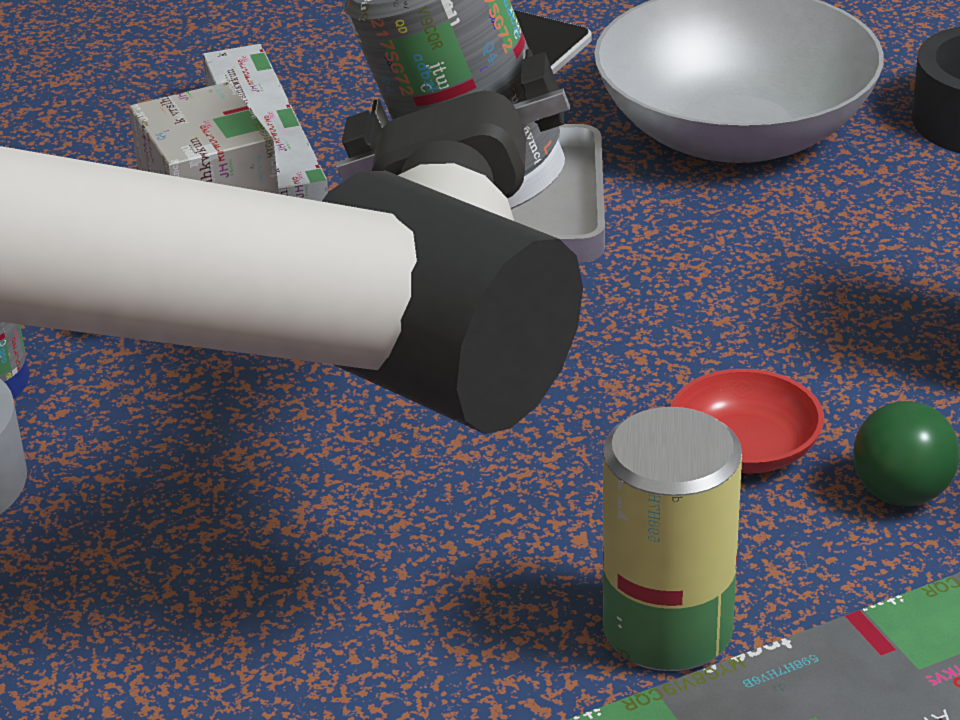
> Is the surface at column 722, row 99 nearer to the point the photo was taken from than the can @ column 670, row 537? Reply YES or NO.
NO
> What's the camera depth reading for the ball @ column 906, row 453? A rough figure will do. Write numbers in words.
one hundred seventeen centimetres
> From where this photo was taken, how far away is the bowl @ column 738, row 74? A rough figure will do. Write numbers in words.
one hundred fifty-seven centimetres
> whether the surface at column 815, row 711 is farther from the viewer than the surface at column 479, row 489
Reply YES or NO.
NO
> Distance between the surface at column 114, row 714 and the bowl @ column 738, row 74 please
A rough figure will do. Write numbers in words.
seventy-one centimetres
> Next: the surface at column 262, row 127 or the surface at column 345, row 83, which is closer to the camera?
the surface at column 262, row 127
